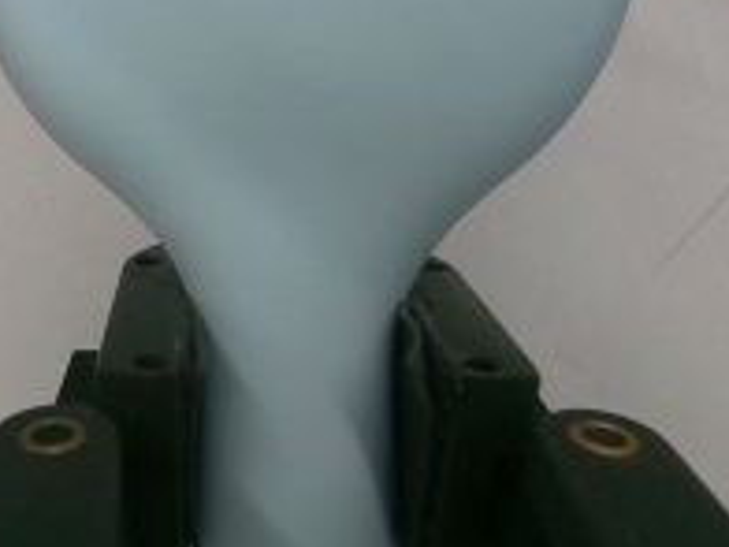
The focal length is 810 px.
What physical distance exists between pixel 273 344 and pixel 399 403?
0.015 m

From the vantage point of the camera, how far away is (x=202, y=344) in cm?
8.5

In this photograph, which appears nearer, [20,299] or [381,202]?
[381,202]

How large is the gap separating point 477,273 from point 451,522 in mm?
102

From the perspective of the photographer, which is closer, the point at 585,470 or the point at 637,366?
the point at 585,470

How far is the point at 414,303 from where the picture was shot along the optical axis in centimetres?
9.3

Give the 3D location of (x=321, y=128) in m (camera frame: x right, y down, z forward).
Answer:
(-0.005, -0.015, 0.083)

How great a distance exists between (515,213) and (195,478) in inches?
4.76

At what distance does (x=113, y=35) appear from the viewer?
7.5 centimetres

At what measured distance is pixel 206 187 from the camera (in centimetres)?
8.4

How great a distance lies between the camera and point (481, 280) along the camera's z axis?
0.581 ft

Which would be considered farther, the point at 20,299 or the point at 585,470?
the point at 20,299

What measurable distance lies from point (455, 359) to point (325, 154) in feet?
0.081

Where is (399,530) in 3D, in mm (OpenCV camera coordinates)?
(3, 28, 88)

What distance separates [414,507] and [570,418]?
1.8 centimetres

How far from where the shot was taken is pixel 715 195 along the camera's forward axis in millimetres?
191

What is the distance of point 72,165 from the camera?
0.608ft

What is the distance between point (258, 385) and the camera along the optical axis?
0.277ft

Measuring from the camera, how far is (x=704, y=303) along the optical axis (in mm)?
178

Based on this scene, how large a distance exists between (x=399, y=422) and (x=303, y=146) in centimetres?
3.1

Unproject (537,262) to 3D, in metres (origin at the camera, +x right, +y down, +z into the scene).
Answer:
(0.035, -0.002, 0.180)
